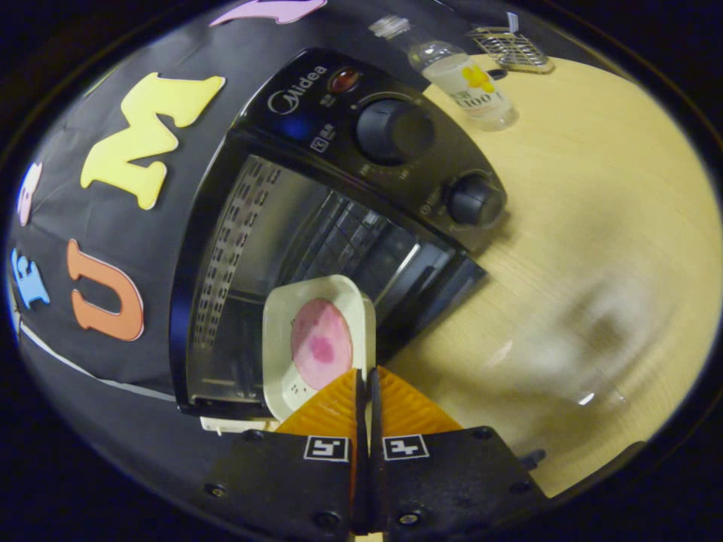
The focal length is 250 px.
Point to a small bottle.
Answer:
[463,71]

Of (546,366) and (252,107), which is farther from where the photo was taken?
(546,366)

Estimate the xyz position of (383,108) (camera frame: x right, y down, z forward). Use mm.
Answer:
(9, -79, 81)

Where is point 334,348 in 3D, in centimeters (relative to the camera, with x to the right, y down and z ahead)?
(-1.9, 6.3, 16.5)

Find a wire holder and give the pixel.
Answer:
(512, 47)

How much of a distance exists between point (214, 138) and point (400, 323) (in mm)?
503

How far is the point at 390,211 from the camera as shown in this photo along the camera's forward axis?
0.410 feet

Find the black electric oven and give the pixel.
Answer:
(301, 218)

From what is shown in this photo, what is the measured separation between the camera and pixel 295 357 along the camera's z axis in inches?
7.87

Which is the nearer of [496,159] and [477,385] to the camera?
[477,385]

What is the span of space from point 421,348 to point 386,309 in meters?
0.058

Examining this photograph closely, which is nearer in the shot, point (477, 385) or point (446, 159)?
point (446, 159)

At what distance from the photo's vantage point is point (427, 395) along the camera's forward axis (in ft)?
0.617

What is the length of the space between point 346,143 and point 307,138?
1.7 cm

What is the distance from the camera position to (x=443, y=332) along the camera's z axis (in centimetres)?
19.9

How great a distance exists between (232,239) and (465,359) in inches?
7.60

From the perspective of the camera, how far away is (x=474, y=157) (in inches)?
4.69

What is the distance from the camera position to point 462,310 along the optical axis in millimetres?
192

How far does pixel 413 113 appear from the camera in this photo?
8.5 centimetres

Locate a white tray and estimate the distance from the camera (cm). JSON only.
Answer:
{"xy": [279, 354], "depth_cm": 20.6}

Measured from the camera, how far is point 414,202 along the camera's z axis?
0.403ft
